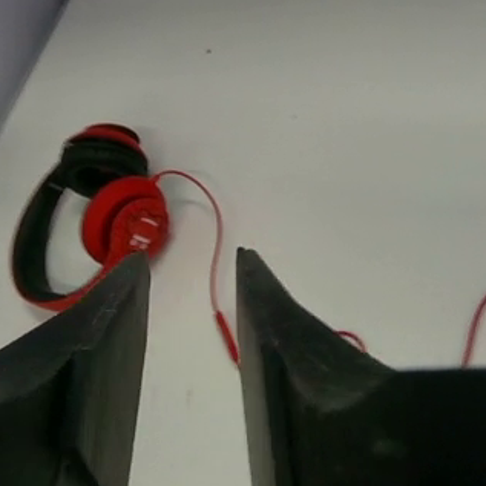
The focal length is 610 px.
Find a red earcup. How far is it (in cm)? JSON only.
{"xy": [134, 200], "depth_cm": 52.7}
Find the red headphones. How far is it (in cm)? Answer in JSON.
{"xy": [103, 166], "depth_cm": 56.8}
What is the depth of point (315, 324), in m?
0.096
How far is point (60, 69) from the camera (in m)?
0.808
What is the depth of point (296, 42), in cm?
60.8
